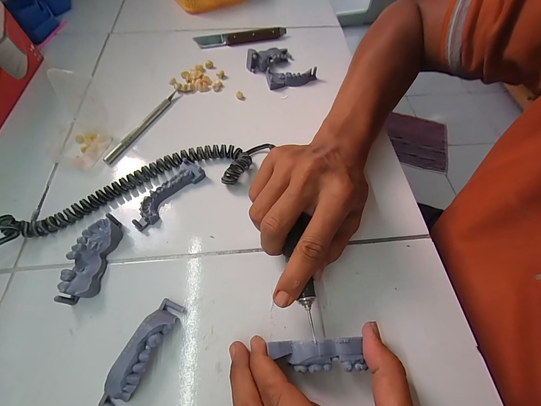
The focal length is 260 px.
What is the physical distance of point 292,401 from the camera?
15.2 centimetres

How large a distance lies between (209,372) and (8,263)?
21.6 cm

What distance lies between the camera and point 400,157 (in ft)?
4.149

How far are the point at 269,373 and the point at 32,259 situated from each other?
0.245 metres

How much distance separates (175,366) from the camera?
0.204m

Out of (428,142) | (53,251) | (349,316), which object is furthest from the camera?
(428,142)

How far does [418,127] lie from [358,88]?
126.3cm

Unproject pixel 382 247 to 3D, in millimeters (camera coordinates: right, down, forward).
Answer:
(112, 44, 256)

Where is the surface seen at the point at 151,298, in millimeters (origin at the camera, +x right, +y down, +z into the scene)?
(-107, 85, 229)

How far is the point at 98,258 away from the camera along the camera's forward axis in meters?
0.234

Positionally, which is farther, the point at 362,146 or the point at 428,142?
the point at 428,142

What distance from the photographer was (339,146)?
0.250m

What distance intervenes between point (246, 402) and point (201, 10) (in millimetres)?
585

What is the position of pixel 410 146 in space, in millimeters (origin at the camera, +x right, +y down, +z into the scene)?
(727, -292, 1328)

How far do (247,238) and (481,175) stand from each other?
256 millimetres

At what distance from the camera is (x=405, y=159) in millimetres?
1270

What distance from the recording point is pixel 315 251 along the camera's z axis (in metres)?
0.193

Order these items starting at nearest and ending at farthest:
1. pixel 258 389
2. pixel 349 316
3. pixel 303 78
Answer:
1. pixel 258 389
2. pixel 349 316
3. pixel 303 78

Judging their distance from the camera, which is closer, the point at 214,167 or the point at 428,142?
the point at 214,167

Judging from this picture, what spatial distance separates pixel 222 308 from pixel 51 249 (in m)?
0.179

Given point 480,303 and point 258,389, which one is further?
point 480,303

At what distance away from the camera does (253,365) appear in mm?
180

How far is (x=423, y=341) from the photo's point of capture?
0.701 ft
